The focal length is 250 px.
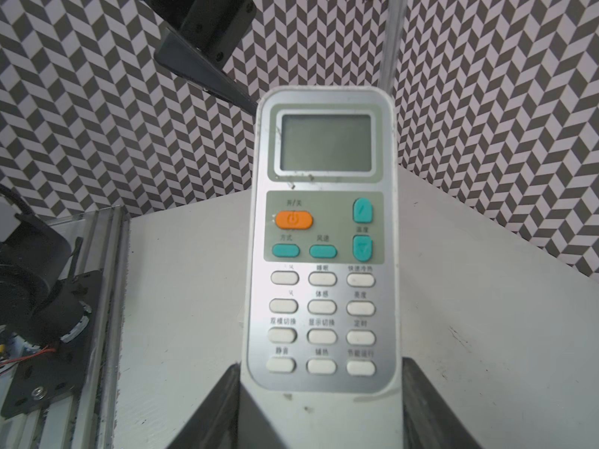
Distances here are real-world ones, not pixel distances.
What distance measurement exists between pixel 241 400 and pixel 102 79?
2.055 ft

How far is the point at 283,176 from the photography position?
9.4 cm

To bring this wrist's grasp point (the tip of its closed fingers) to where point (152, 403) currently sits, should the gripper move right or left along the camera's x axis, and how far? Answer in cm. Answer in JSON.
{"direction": "left", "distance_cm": 17.1}

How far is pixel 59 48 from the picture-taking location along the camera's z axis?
46.1 centimetres

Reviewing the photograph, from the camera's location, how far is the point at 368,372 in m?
0.075

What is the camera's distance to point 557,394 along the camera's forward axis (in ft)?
0.866

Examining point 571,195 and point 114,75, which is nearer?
point 571,195

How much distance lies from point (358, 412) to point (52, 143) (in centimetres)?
69.1

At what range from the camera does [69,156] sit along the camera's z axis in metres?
0.535

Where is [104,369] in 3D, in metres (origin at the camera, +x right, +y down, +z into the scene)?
(-0.244, 0.171, 0.317)

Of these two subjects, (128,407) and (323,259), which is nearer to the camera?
(323,259)

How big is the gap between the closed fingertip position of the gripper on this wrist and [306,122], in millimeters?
92

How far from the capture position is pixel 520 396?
26.6cm

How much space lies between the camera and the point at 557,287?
38.2 centimetres

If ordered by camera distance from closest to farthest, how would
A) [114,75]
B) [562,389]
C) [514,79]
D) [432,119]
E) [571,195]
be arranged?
[562,389], [571,195], [514,79], [114,75], [432,119]

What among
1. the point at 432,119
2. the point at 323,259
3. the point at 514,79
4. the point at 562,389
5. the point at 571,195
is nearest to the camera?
the point at 323,259

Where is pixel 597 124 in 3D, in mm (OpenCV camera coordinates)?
(445, -143, 357)

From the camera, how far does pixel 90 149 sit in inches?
21.37

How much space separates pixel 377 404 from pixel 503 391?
32.5cm

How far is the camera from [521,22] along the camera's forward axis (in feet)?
1.370

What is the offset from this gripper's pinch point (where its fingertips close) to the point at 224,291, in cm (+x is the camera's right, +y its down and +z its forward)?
(-12.3, 4.8, 31.4)

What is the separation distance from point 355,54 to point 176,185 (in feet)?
1.837

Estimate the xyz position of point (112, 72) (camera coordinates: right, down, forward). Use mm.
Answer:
(-349, -265, 501)

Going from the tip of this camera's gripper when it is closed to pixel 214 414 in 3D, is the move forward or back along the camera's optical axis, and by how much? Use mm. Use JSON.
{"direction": "back", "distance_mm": 28}

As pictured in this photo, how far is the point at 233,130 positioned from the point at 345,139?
60.4 cm

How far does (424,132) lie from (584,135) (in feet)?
1.010
